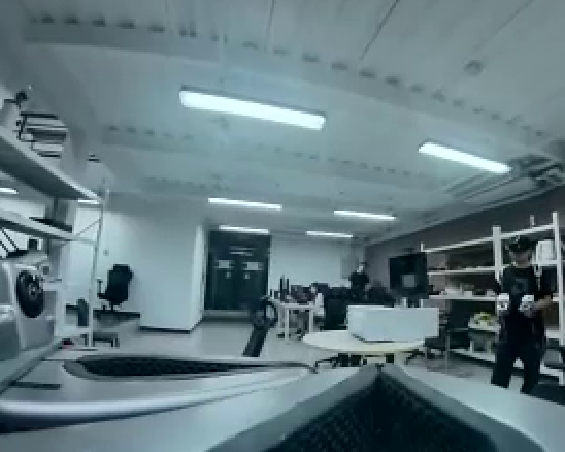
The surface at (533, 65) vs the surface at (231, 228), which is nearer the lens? It's the surface at (533, 65).
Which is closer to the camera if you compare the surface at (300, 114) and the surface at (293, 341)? The surface at (300, 114) is closer to the camera.
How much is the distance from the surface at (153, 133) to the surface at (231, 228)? approx 2.68 m
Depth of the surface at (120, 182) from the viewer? About 5.77 m from the camera.
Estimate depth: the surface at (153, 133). Depth: 3.96 m.
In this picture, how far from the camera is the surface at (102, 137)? 3.91 m.
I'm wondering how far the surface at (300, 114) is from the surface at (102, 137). Just about 2.87 m.
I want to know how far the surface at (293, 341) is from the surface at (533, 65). Somewhere around 5.73 m.
